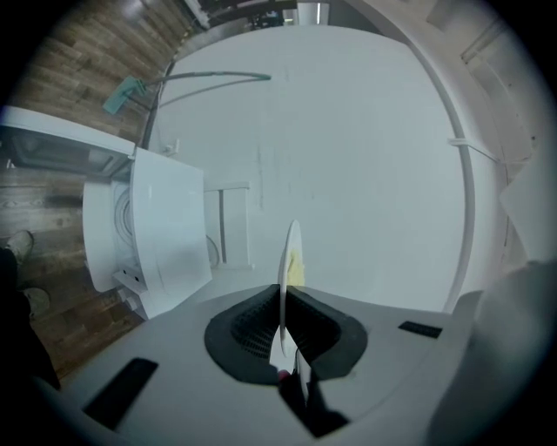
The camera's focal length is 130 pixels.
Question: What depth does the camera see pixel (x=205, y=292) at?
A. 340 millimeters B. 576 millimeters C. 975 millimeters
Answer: B.

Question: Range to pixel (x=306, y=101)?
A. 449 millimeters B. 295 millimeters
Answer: A.

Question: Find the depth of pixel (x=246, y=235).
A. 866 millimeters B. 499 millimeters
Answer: B.

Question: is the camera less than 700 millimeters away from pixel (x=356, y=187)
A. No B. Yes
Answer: B.

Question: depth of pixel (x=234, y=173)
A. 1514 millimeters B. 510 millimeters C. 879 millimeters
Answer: B.

